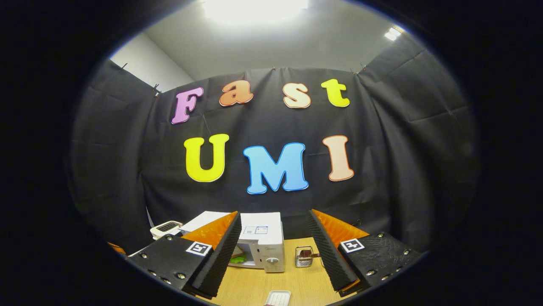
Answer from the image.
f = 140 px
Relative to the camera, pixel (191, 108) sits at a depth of 747 mm.
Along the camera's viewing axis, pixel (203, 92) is 779 mm out.
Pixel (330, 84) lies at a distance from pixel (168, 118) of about 1227 mm.
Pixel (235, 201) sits 695 mm from the camera.
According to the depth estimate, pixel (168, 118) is 718 mm from the camera.
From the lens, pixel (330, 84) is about 813 mm away.
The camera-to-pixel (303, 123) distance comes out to 772 mm.
